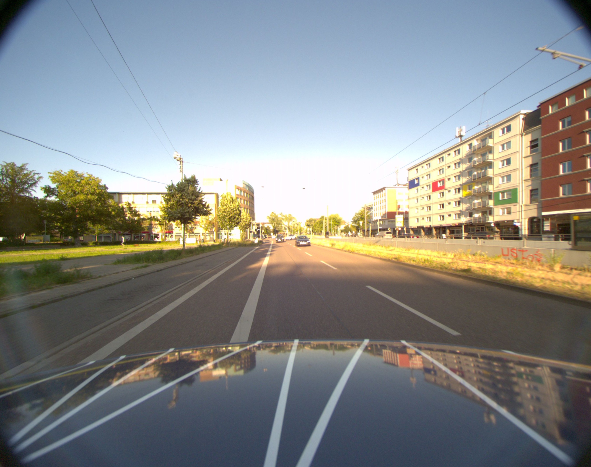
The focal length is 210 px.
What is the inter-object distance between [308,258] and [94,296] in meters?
10.4

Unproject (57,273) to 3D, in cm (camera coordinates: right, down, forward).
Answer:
(-827, 132, 718)

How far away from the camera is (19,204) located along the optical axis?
33823 millimetres

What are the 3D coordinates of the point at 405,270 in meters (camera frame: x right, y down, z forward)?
(4.57, 1.43, 8.66)

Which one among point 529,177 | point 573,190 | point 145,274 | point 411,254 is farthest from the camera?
point 529,177

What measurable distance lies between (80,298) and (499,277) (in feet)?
39.7

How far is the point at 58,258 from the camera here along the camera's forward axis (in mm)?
14469

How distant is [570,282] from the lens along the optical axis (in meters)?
5.79

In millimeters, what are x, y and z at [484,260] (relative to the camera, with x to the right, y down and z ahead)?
(9195, 1180, 10139)

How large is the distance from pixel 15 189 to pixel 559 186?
82.6 metres

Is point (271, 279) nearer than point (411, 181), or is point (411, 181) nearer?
point (271, 279)

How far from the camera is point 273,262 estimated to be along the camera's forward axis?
12644 mm

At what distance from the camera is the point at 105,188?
4362 centimetres

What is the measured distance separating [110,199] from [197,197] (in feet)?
131

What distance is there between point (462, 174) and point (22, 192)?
266 feet

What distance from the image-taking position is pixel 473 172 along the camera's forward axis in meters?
41.9

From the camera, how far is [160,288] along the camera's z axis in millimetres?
6944

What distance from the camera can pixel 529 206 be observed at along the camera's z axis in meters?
32.8

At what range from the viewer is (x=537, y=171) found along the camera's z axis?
3168cm

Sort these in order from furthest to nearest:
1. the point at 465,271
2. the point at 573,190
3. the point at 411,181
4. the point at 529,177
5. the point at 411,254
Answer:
the point at 411,181 → the point at 529,177 → the point at 573,190 → the point at 411,254 → the point at 465,271

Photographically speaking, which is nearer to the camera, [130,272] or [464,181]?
[130,272]

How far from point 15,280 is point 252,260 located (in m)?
9.52

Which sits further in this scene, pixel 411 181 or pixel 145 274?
pixel 411 181
